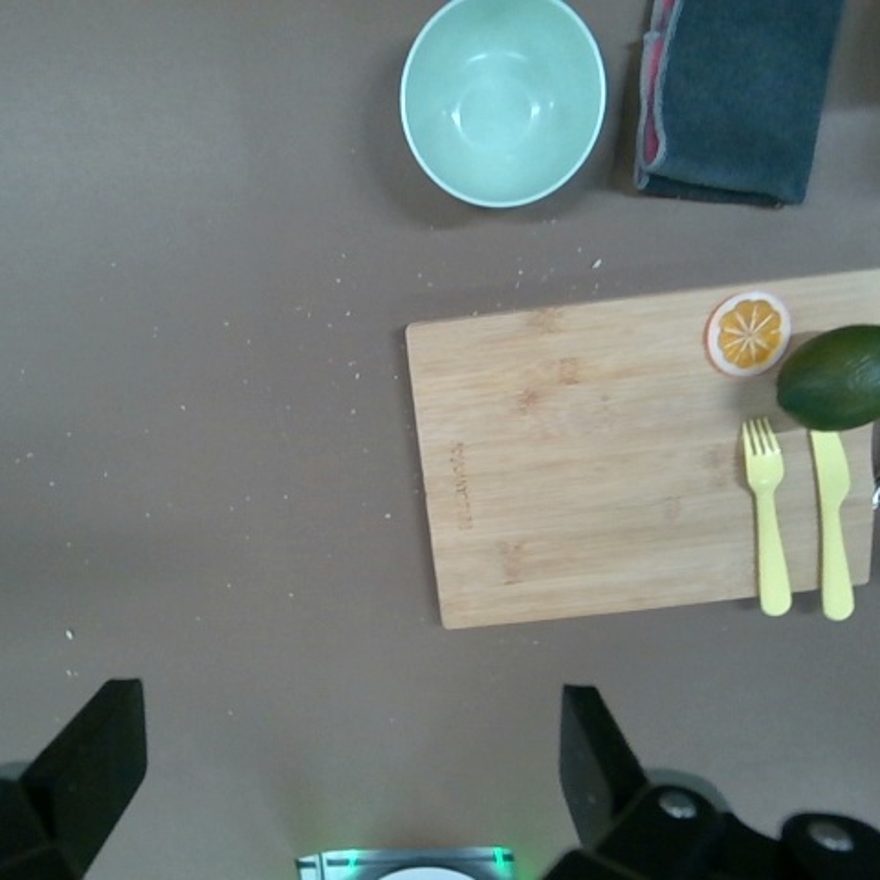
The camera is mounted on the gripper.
Give me the side offset to the yellow fork seen at (761, 450), measured from the fingertips.
A. 26.6 cm to the left
B. 26.6 cm to the right
B. 26.6 cm to the right
Give me the side offset to the cutting board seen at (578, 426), measured from the fingertips.
A. 13.7 cm to the right
B. 13.7 cm to the left
A. 13.7 cm to the right
Give me the side offset to the slice seen at (750, 329), measured from the fingertips.
A. 24.9 cm to the left
B. 24.9 cm to the right
B. 24.9 cm to the right
In the wrist-mounted camera's frame, is an up or a down shift needed to point at the yellow fork seen at (761, 450)?
A. up
B. down
A. up
How far forward along the gripper's axis does the slice seen at (750, 329) sit relative to the gripper's fingertips?
A. 32.9 cm
B. 94.3 cm
C. 55.7 cm
A. 32.9 cm
